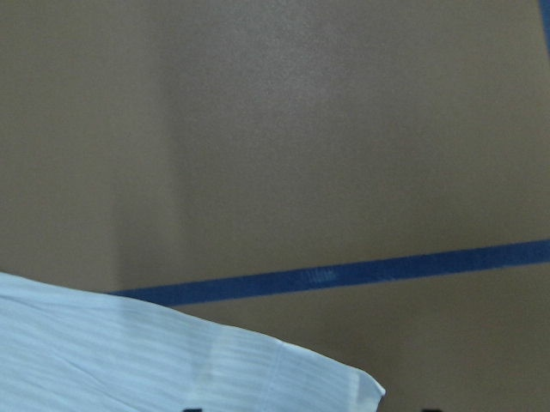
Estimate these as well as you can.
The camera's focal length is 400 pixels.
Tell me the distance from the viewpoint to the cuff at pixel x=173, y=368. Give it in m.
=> It's roughly 0.181 metres from the lens.
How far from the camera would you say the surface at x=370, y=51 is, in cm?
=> The surface at x=370, y=51 sits about 19.0 centimetres away.
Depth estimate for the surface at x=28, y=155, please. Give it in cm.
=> It's 19.5 centimetres away.
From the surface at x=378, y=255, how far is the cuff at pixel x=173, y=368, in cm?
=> Looks like 10.7 centimetres.
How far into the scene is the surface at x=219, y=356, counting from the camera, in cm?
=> Maybe 18.1 centimetres.
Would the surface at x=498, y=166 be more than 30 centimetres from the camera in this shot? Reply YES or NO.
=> NO
